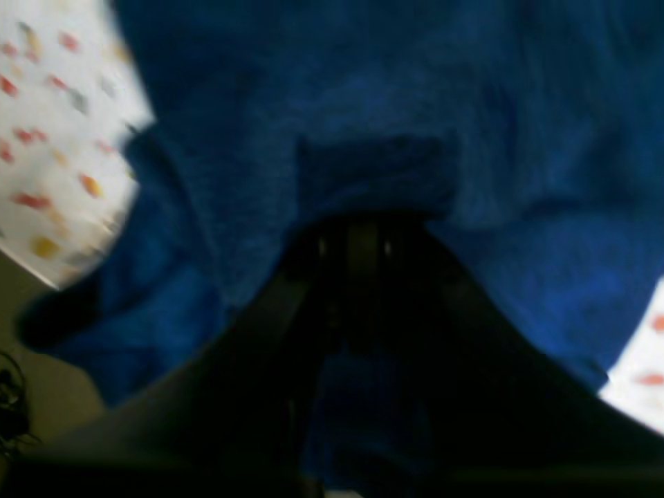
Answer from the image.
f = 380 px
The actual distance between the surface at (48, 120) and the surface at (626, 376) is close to 30 cm.
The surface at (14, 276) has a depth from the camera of 145 cm.
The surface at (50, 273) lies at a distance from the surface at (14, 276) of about 156 cm.
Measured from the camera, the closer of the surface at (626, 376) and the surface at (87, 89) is the surface at (626, 376).
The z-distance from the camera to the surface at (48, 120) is 21 cm.
